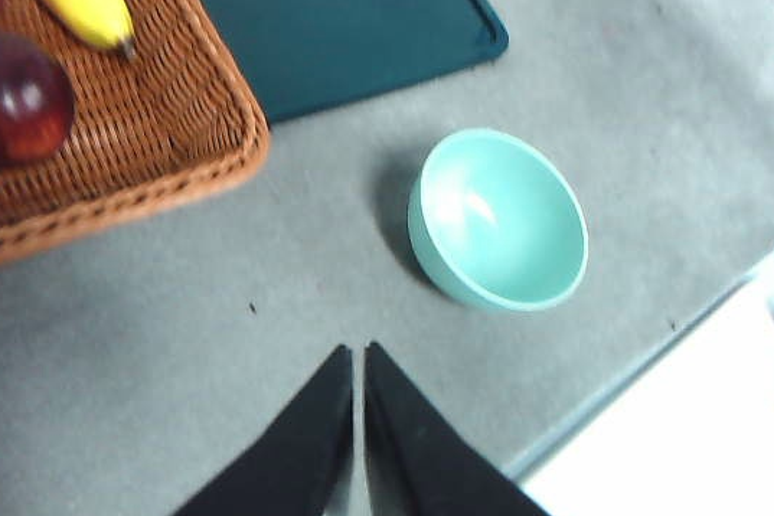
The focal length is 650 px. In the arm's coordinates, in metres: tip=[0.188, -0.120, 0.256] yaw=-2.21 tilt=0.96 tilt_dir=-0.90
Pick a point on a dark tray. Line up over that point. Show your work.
Dark tray: at (336, 3)
Spot straight below the gripper: (193, 515)
Error right in the picture ≈ 0.061 m
Error up in the picture ≈ 0.354 m
Picture right, in the arm's axes = (cos(yaw), sin(yaw)) = (cos(-2.21), sin(-2.21)) = (-0.597, -0.803)
Picture up, in the arm's axes = (-sin(yaw), cos(yaw)) = (0.803, -0.597)
Move = error right · picture right + error up · picture up = 0.061 · (-0.597, -0.803) + 0.354 · (0.803, -0.597) = (0.248, -0.260) m
Target = tip + move = (0.188, -0.120) + (0.248, -0.260) = (0.436, -0.380) m
Distance to move = √(0.248² + (-0.260)²) = 0.359 m
Lined up already (within 0.02 m)? 0.359 ≥ 0.02, so no
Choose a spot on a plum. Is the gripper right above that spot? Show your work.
Plum: at (7, 98)
Spot straight below the gripper: (193, 515)
Error right in the picture ≈ -0.113 m
Error up in the picture ≈ 0.160 m
Picture right, in the arm's axes = (cos(yaw), sin(yaw)) = (cos(-2.21), sin(-2.21)) = (-0.597, -0.803)
Picture up, in the arm's axes = (-sin(yaw), cos(yaw)) = (0.803, -0.597)
Move = error right · picture right + error up · picture up = -0.113 · (-0.597, -0.803) + 0.160 · (0.803, -0.597) = (0.196, -0.005) m
Target = tip + move = (0.188, -0.120) + (0.196, -0.005) = (0.384, -0.125) m
Distance to move = √(0.196² + (-0.005)²) = 0.196 m
Lined up (within 0.02 m)? 0.196 ≥ 0.02, so no
